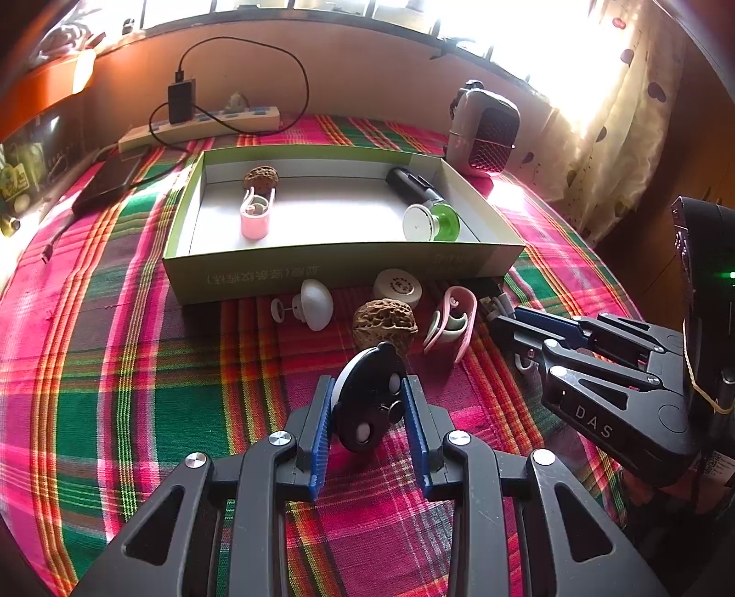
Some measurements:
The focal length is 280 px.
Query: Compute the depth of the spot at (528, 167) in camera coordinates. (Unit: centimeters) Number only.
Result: 62.8
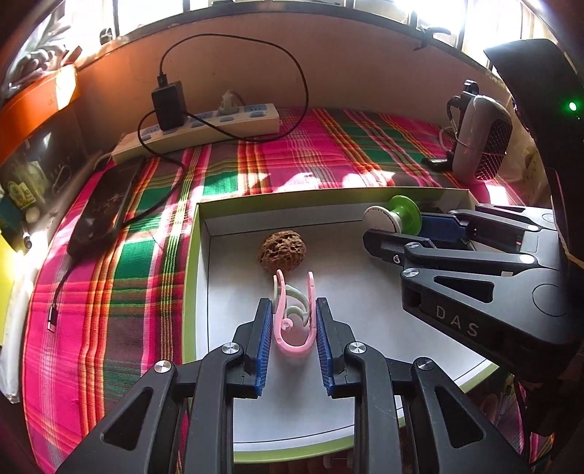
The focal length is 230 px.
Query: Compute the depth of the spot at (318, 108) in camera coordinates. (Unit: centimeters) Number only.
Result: 35.8
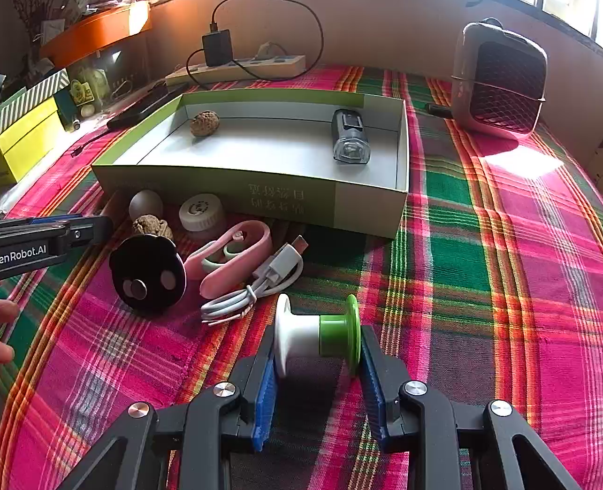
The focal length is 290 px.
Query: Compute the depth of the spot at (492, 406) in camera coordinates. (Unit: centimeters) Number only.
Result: 5.8
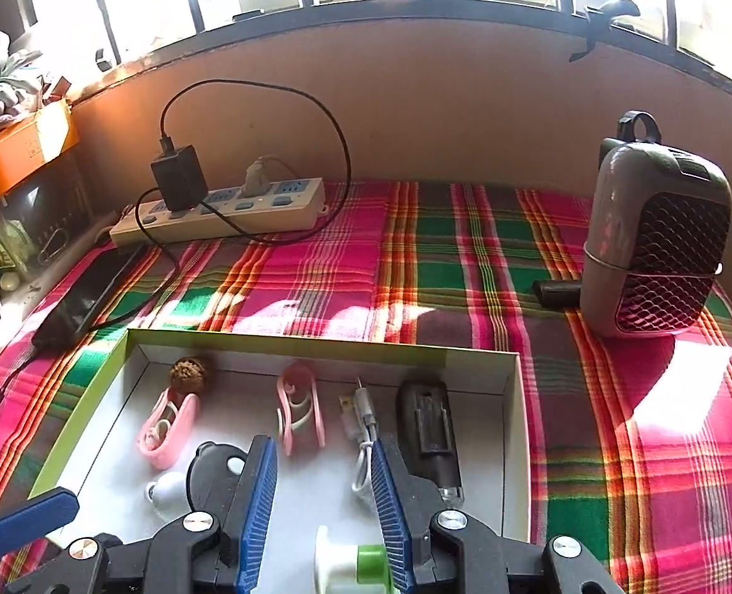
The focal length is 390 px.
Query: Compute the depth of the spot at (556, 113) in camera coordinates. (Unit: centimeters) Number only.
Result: 35.7
